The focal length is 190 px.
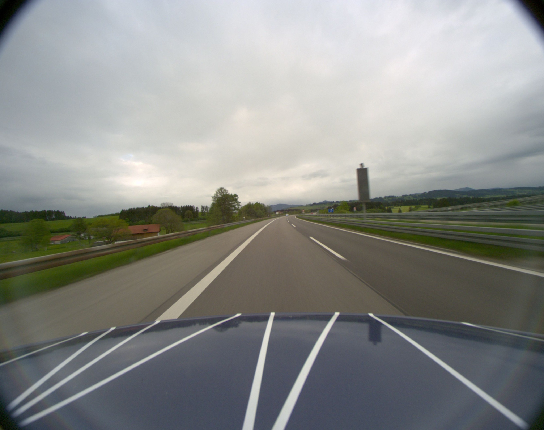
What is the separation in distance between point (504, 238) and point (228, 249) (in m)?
10.0

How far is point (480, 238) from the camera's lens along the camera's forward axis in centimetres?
705

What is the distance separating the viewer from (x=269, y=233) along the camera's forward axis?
17510 millimetres

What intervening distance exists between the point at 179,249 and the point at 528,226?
49.6 ft

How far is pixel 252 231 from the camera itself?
1949cm

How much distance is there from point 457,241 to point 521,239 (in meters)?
1.76

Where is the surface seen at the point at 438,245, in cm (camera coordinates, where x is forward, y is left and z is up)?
(790, -684, -119)

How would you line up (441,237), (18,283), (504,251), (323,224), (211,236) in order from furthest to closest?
(323,224) → (211,236) → (441,237) → (504,251) → (18,283)

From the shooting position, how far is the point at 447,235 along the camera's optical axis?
7.67m

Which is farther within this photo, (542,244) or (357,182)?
(357,182)

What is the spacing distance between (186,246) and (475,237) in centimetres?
1315

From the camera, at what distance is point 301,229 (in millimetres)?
20639

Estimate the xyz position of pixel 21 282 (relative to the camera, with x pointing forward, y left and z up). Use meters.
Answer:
(3.90, 5.14, -1.34)

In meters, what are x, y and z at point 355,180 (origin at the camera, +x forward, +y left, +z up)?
(18.21, -7.90, 3.53)

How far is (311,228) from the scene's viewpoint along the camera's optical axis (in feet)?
72.9

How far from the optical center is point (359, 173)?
59.2 ft

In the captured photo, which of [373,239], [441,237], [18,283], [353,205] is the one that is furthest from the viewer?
[353,205]

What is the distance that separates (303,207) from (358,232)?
56.4 meters

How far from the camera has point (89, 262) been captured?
17.5 ft

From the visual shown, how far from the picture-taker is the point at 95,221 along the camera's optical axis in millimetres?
76321

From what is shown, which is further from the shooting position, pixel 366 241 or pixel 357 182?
pixel 357 182

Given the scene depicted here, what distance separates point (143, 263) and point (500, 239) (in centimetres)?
1261

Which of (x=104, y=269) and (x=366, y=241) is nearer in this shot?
(x=104, y=269)
